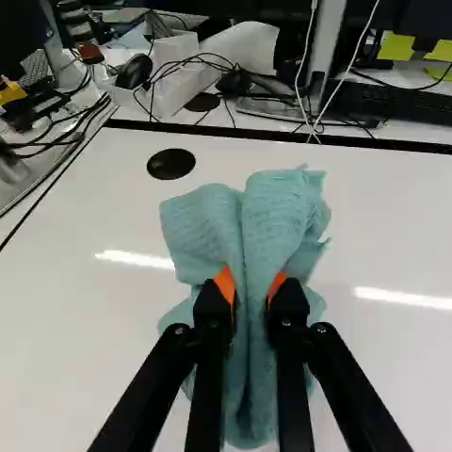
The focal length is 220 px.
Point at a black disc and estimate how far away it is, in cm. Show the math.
Pixel: (171, 164)
Edge pixels: (147, 163), (194, 163)
Size in the image = 194 - 147 = 47 px
Physical size ≈ 8.6 cm
Distance = focal length · physical size / size in the image = 220 · 8.6 / 47 = 40.3 cm
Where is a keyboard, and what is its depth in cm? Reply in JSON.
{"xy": [358, 101], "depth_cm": 47.0}
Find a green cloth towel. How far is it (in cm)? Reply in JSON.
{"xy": [264, 230], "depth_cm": 15.9}
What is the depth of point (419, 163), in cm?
41.9
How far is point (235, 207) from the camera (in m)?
0.189
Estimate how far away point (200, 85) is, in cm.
52.7
